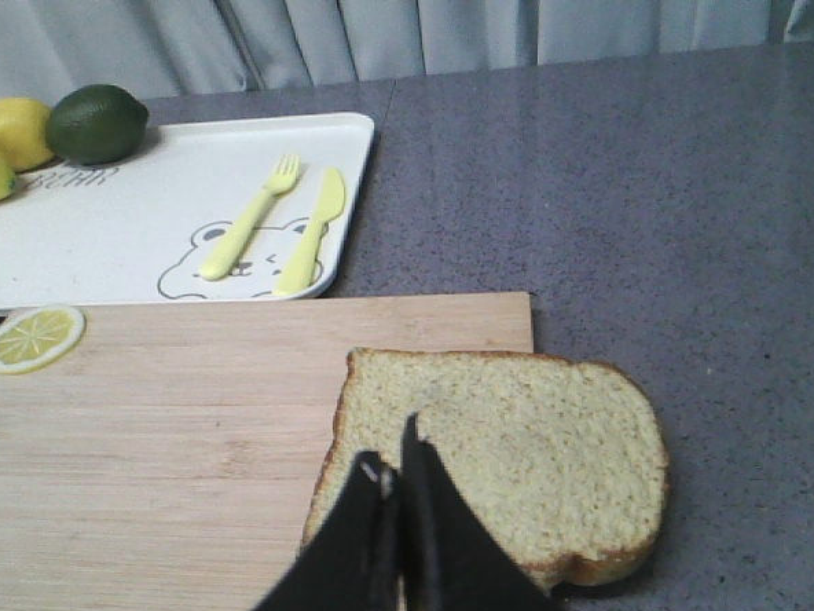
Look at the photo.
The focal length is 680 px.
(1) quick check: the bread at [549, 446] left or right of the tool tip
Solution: right
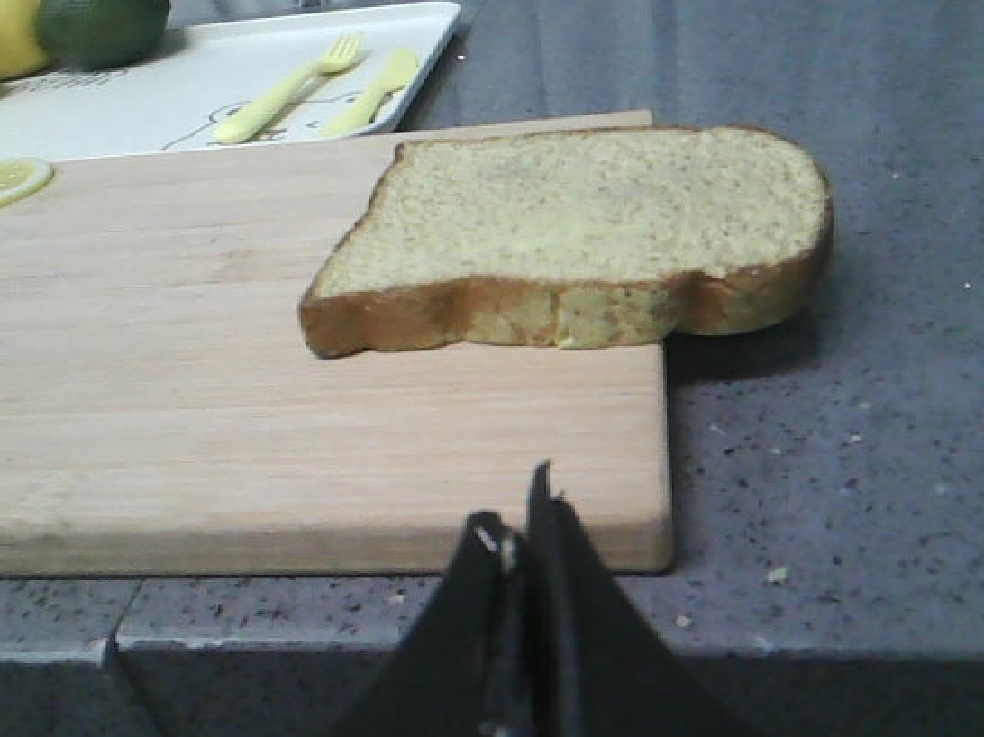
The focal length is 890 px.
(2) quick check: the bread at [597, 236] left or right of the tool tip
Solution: right
